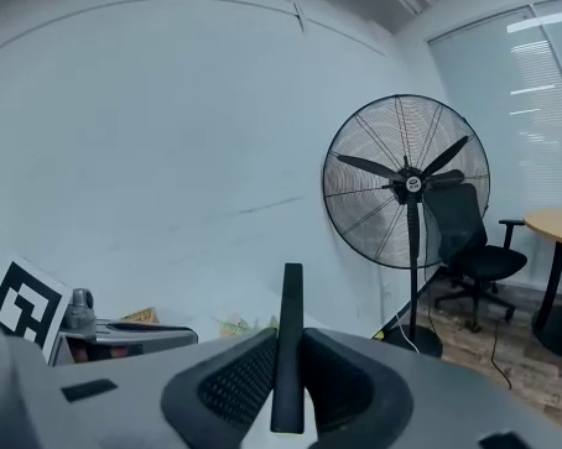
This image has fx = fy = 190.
Q1. i need the depth for the spot at 219,304
In mm, please. No need to be exact. Leave out the unit.
A1. 622

Q2. Let me know the depth of the spot at 187,152. In mm, please. No need to be exact. Leave out the unit.
A2. 566

Q3. Give me the depth of the spot at 451,145. In mm, please. No need to be exact. Leave out the unit.
A3. 576

Q4. How much further from the lens than the spot at 248,308 is the spot at 457,167 in mm? No need to be exact. Leave out the unit.
A4. 593

